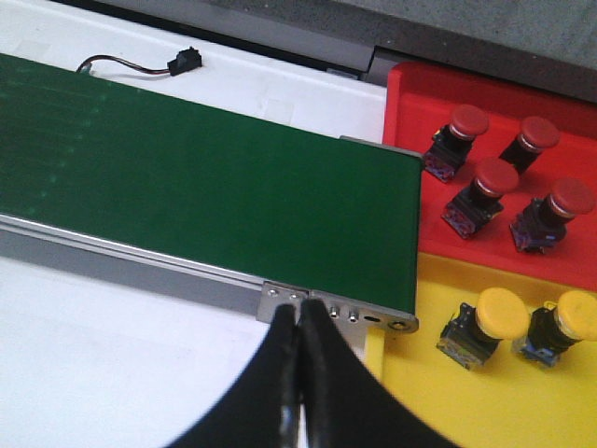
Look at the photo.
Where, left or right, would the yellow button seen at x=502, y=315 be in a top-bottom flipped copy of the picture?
Right.

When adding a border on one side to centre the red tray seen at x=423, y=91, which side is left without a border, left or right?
Left.

